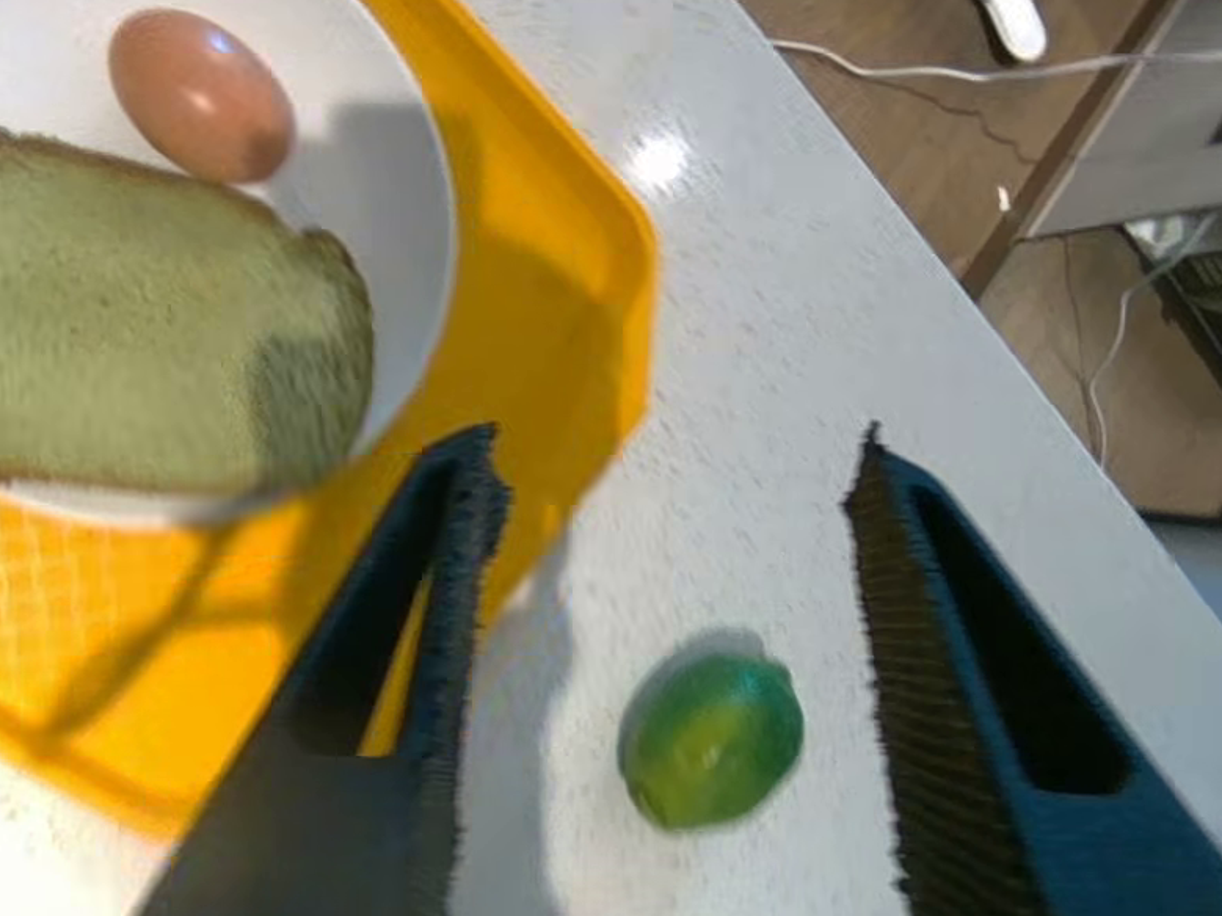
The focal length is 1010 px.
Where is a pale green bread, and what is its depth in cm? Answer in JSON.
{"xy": [143, 323], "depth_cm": 31.1}
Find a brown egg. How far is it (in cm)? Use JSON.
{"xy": [200, 91], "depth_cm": 29.7}
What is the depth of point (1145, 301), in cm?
178.6
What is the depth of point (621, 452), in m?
0.42
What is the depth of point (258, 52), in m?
0.32
